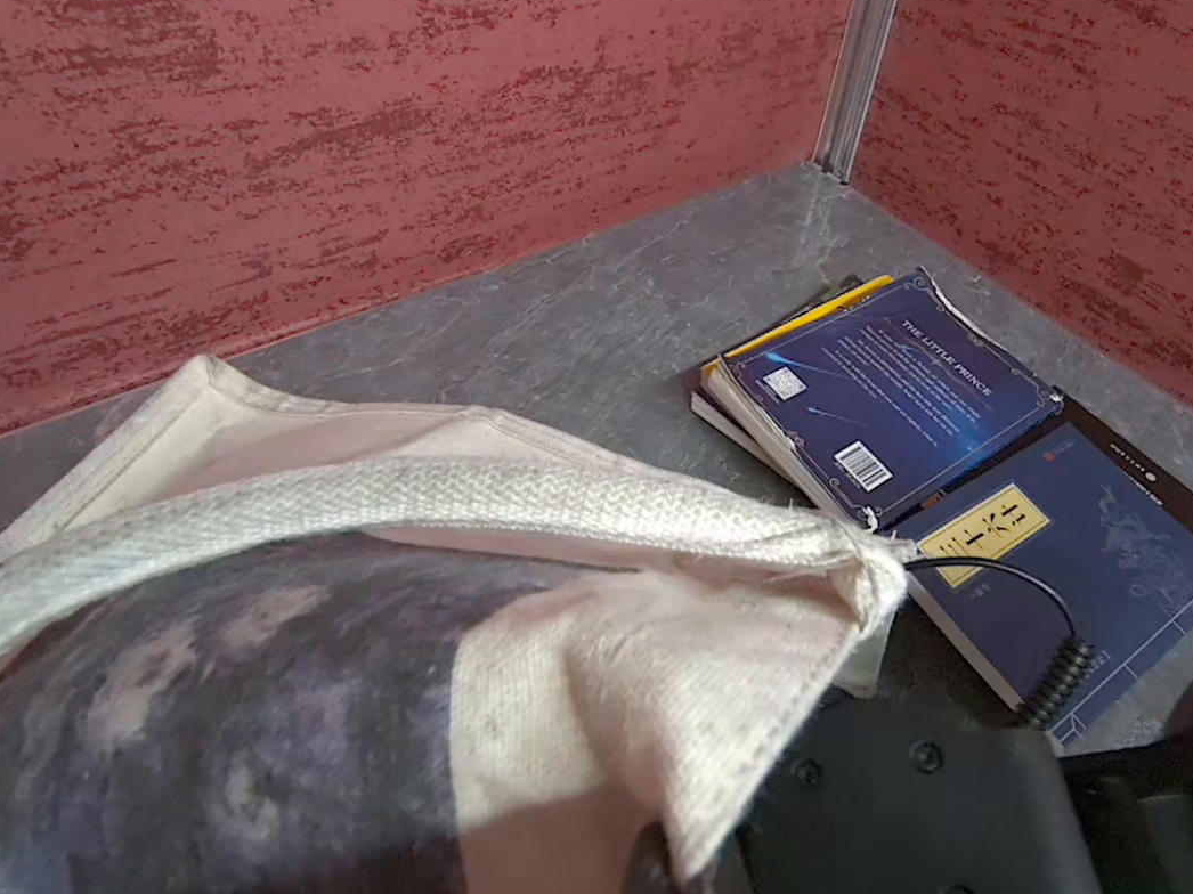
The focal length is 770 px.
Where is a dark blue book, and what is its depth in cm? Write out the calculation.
Location: (899, 398)
Opposite edges: (842, 310), (956, 480)
Size in the image = sqrt((956 - 842)^2 + (480 - 310)^2) = 205 px
Physical size ≈ 14.4 cm
Depth = focal length * physical size / size in the image = 770 * 14.4 / 205 = 54.1 cm
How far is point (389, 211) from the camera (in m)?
0.58
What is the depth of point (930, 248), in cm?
76.7
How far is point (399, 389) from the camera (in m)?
0.54
